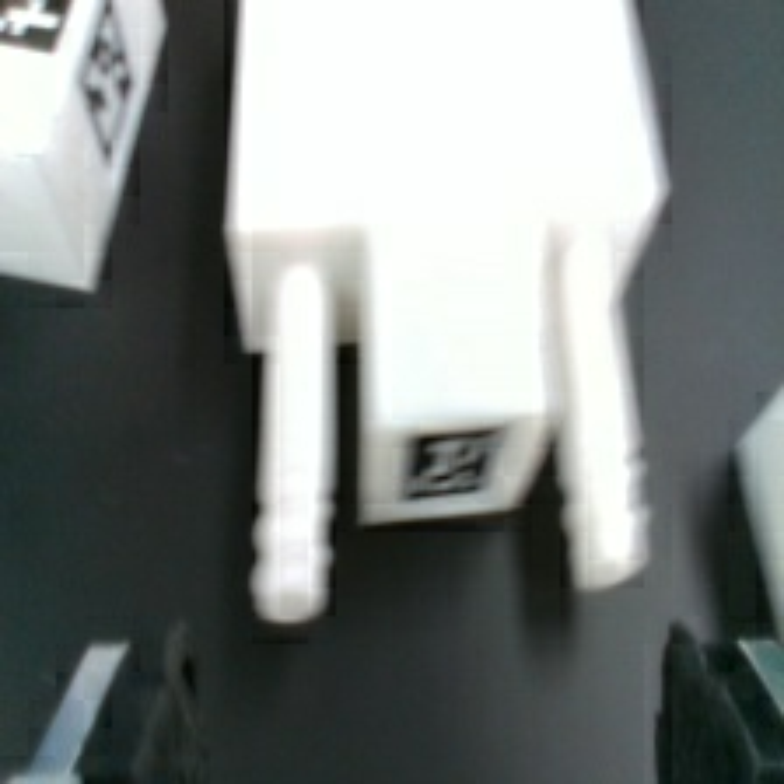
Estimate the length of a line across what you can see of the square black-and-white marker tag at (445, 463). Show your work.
Physical size ≈ 1.9 cm
Opposite edges: (407, 468), (491, 459)
Size in the image = √((491 − 407)² + (468 − 459)²) = 84 px
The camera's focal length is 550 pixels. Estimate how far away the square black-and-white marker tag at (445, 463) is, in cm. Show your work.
Depth = focal length × physical size / size in the image = 550 × 1.9 / 84 = 12.4 cm
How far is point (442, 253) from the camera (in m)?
0.125
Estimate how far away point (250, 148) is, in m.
0.131
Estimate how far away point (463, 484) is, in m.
0.132
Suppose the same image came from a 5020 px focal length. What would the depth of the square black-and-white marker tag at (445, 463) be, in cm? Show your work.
Depth = focal length × physical size / size in the image = 5020 × 1.9 / 84 = 113.5 cm
